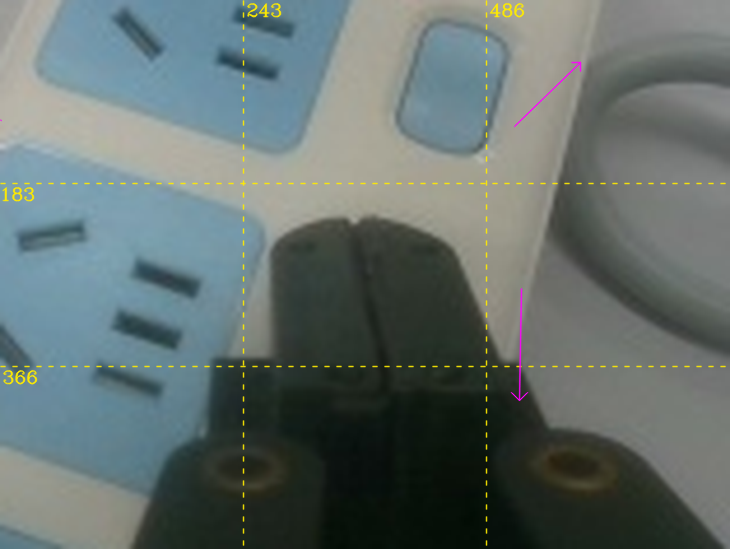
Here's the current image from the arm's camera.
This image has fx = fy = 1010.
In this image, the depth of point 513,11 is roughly 132 mm.
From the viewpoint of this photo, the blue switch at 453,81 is 128 mm away.
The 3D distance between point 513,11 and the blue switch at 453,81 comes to 14 mm.
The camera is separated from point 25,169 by 116 mm.
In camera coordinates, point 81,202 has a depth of 116 mm.
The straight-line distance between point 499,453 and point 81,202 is 63 mm.
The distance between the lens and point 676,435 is 148 mm.
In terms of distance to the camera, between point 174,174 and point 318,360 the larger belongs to point 174,174.
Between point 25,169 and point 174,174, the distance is 18 mm.
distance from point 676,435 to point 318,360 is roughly 85 mm
